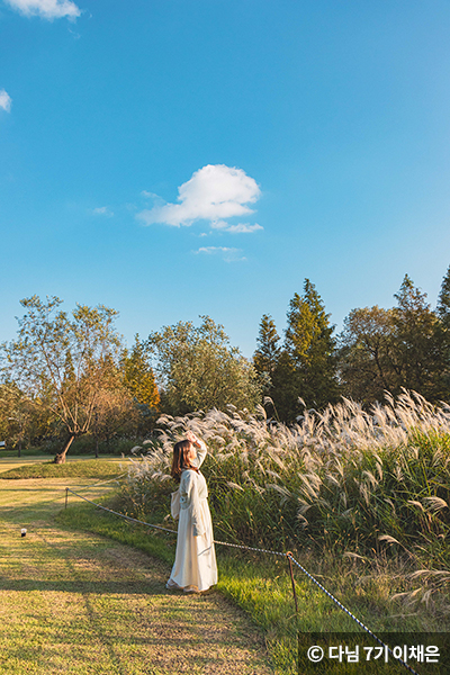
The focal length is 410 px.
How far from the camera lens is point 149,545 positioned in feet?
21.7

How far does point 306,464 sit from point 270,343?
1566 inches

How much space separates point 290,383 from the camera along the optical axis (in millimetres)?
37375

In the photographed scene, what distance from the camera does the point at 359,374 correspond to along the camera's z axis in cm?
3341

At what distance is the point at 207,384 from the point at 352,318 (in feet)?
53.4

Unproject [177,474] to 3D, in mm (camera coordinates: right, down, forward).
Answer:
(-614, 1756, 5242)

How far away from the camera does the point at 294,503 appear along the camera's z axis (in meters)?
5.60

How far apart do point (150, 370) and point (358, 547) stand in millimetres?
45066

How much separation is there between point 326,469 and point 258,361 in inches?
1499

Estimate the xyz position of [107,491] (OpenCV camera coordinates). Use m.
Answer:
(-3.84, 5.01, 13.32)

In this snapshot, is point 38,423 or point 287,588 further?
point 38,423

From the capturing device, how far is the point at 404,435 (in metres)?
5.24

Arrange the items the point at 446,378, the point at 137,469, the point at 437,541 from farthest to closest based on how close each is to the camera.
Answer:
the point at 446,378, the point at 137,469, the point at 437,541

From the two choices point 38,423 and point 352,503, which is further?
point 38,423

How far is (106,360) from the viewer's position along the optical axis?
22.1 metres

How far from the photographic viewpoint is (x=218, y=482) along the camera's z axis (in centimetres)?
703

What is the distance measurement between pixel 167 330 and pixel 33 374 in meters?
10.8

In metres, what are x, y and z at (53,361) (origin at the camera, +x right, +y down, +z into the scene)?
(-8.85, 1.25, 21.05)

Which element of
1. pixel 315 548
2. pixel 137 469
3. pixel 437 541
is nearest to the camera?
pixel 437 541

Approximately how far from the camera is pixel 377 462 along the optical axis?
4.96 m

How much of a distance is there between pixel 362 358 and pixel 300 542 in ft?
98.8

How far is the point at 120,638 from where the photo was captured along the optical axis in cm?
369

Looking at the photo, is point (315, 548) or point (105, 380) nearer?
point (315, 548)
